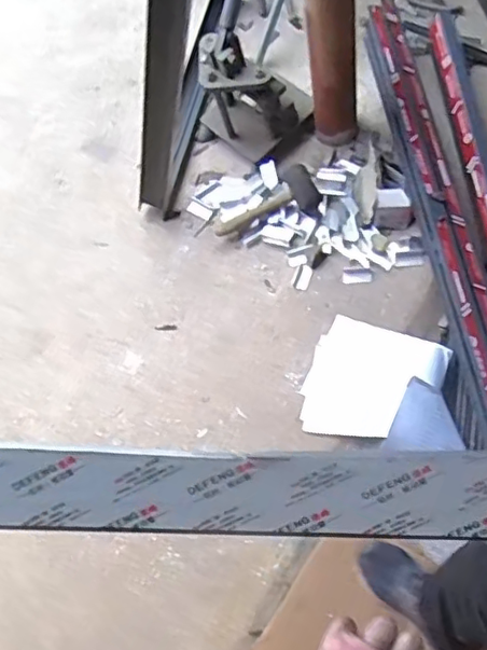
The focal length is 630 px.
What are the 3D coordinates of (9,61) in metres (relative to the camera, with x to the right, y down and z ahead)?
(-0.698, -0.788, 2.101)

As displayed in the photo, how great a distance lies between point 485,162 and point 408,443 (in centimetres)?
77.3

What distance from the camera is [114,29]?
6.721ft

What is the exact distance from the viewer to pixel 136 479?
1.361 feet

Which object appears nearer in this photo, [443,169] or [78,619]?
[78,619]

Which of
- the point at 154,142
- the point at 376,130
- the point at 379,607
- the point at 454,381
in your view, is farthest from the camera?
the point at 376,130

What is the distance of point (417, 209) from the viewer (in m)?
1.475

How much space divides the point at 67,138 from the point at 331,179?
30.66 inches

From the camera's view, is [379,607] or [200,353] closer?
[379,607]

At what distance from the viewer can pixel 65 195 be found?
1809 millimetres

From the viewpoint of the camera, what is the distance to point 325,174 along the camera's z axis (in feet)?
5.442

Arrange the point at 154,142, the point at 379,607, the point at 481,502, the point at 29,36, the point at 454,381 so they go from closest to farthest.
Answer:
the point at 481,502 < the point at 379,607 < the point at 454,381 < the point at 154,142 < the point at 29,36

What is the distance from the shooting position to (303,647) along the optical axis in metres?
1.178

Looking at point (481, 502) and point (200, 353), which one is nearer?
point (481, 502)

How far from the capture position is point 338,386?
1.384 meters

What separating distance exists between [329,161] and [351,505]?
4.660ft

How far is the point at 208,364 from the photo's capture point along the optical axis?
1499 millimetres

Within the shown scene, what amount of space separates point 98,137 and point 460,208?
103.2 cm

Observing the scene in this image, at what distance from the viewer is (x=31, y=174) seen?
186.7 cm

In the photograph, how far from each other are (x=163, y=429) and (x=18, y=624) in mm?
483

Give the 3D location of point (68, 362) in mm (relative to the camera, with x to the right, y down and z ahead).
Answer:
(-412, 94, 1571)

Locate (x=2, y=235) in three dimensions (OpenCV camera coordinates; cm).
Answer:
(-62.8, -23.0, 179.4)

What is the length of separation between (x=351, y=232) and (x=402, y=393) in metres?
0.452
